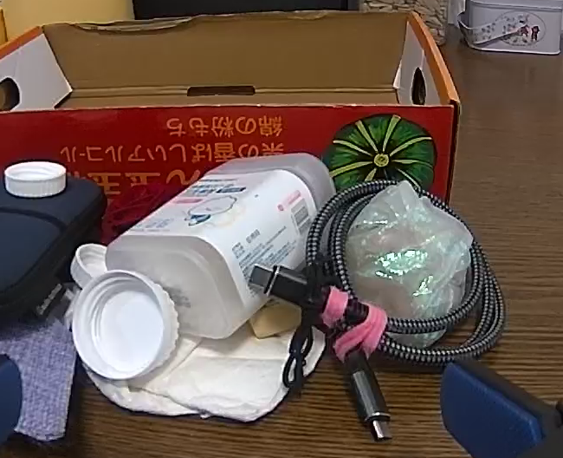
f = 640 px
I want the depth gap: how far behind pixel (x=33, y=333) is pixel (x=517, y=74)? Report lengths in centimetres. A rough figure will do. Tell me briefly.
Looks like 35 cm.

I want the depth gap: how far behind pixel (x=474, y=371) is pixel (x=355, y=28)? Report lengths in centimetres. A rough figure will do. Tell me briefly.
Looks like 39 cm.

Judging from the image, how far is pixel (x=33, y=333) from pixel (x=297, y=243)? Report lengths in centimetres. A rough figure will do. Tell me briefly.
Just about 11 cm.

